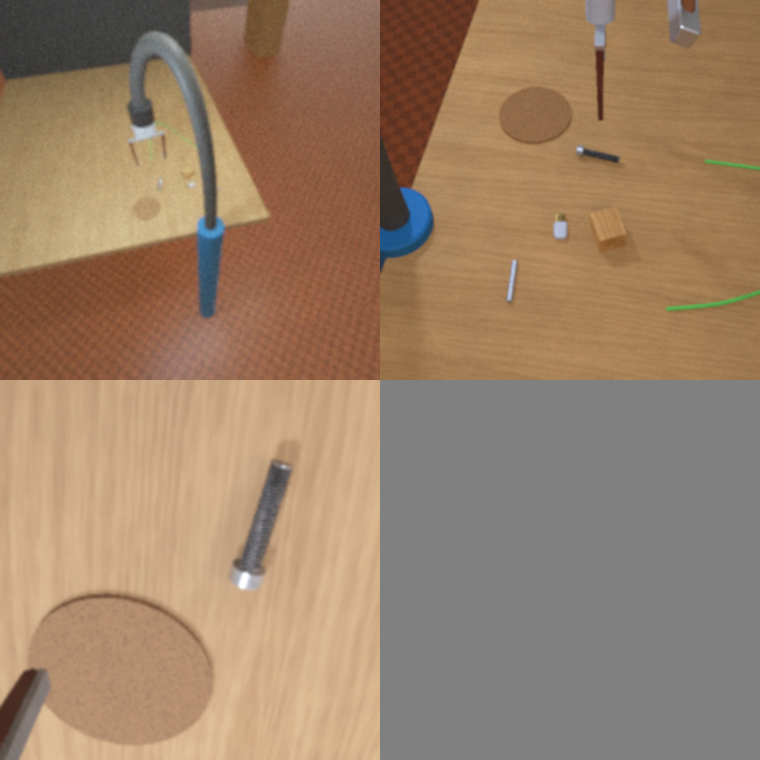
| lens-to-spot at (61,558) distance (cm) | 23.9 |
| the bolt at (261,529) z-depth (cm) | 21.2 |
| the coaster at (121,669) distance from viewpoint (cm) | 26.1 |
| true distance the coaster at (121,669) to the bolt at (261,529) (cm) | 10.6 |
